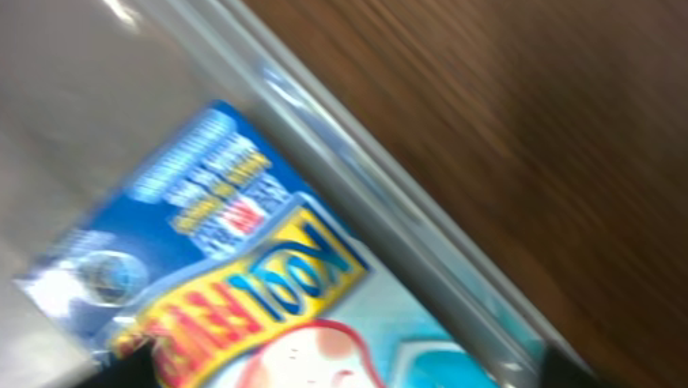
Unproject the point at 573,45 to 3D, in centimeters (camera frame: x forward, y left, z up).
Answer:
(22.3, -11.5, 7.5)

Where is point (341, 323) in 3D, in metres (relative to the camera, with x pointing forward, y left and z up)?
(0.168, 0.001, -0.050)

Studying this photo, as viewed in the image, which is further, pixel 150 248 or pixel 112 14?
pixel 112 14

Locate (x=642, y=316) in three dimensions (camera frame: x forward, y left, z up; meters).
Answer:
(0.216, -0.150, -0.062)

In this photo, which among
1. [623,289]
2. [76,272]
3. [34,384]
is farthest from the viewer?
[623,289]

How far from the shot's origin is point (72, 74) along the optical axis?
195 mm

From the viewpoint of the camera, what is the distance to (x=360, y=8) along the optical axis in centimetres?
21.2

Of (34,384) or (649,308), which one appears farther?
(649,308)

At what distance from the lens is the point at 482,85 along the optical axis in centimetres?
21.6

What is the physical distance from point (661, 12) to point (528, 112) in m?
0.092

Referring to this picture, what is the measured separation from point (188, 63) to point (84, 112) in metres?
0.050

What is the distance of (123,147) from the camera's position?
19.5 cm

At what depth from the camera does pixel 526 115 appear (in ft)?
0.714

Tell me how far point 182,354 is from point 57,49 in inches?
5.65

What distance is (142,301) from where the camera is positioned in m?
0.159

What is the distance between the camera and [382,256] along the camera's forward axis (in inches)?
8.01

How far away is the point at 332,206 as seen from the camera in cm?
20.2

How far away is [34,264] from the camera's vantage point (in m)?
0.187

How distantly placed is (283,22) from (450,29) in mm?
80

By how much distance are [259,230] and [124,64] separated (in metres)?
0.102

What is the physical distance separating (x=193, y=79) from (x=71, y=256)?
0.091m

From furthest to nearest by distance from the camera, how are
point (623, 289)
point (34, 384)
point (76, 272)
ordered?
point (623, 289) > point (34, 384) > point (76, 272)

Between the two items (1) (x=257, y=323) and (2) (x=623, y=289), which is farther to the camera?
(2) (x=623, y=289)
